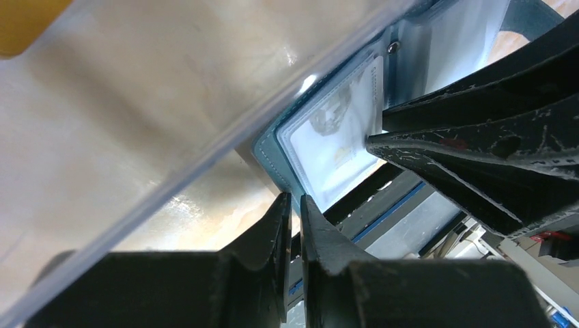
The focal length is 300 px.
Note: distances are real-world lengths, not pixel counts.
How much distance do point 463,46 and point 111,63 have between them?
0.497 feet

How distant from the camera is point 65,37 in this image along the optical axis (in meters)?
0.068

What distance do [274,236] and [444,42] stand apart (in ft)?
0.376

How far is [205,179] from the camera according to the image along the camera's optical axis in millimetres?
127

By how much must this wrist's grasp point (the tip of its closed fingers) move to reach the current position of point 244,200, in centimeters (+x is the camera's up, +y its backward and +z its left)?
(0.0, -0.5, 2.6)

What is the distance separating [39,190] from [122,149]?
2.6 cm

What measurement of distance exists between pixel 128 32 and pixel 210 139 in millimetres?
47

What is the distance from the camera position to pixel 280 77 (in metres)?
0.112

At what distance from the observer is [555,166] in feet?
0.268

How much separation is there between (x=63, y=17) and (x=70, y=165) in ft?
0.144

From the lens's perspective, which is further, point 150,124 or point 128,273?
point 150,124

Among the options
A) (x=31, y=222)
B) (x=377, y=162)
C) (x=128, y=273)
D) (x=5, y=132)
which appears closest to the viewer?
(x=128, y=273)

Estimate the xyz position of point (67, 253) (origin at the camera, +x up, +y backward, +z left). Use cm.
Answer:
(-3.4, -11.1, 8.6)

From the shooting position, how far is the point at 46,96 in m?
0.073

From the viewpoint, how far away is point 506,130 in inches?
3.82

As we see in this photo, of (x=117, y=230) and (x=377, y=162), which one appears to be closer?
(x=117, y=230)

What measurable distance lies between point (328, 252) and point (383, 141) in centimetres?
8.6

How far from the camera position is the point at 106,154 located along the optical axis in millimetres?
93

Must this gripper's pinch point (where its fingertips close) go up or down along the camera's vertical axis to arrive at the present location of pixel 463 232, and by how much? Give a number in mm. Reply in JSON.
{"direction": "down", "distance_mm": 157}

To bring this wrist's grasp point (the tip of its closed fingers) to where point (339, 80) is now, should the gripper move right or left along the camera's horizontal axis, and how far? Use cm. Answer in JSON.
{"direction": "right", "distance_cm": 1.8}

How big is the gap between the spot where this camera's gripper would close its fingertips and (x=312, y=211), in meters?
0.033

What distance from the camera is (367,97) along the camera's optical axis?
13.9 cm

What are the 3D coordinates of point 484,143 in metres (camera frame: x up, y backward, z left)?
(0.007, -0.102, -0.066)

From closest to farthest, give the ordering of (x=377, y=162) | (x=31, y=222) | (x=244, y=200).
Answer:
1. (x=31, y=222)
2. (x=244, y=200)
3. (x=377, y=162)

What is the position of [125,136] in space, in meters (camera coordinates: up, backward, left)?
(0.009, -0.093, 0.053)

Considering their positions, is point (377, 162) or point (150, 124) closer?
point (150, 124)

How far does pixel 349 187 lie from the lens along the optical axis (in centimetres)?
18.7
